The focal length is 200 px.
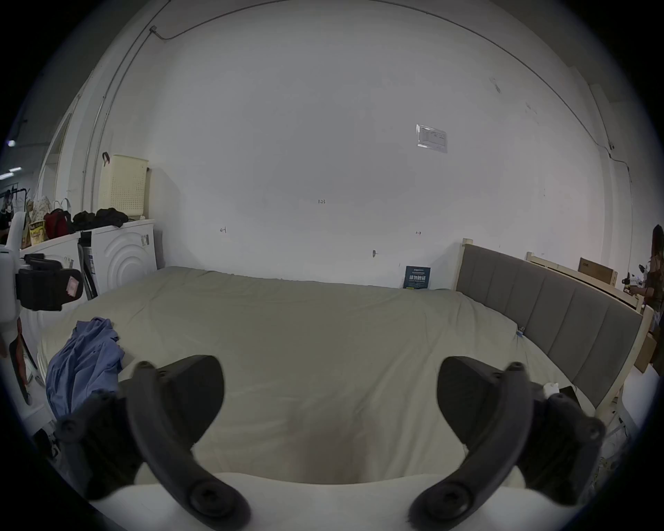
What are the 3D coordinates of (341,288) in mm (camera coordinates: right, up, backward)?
(50, -121, -1073)

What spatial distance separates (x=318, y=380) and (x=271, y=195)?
41.60 inches

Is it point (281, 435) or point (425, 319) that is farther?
point (425, 319)

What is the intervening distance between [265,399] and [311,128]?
1.330m

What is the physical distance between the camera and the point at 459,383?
0.063 meters

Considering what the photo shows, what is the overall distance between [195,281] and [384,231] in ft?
3.766

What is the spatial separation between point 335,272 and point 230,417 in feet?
3.304

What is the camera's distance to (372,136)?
40.55 inches

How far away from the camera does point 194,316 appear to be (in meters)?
0.609

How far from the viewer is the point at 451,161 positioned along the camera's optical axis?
103.5 cm

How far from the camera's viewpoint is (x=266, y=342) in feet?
1.797

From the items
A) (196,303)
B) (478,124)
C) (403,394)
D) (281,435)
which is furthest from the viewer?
(478,124)

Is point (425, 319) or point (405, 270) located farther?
point (405, 270)

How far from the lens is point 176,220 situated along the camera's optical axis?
3.833 ft

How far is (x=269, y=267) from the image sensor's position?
122.7cm

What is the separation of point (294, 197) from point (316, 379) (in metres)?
1.003

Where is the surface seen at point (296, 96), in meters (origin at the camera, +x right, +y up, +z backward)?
(-0.232, 1.115, -0.965)

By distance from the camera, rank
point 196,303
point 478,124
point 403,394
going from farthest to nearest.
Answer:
point 478,124, point 196,303, point 403,394

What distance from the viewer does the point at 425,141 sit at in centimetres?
101.9

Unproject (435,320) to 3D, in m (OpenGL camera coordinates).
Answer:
(0.432, -0.227, -0.731)

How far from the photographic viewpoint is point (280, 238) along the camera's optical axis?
1185 millimetres

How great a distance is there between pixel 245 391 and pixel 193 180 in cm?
141.7

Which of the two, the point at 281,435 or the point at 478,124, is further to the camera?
the point at 478,124
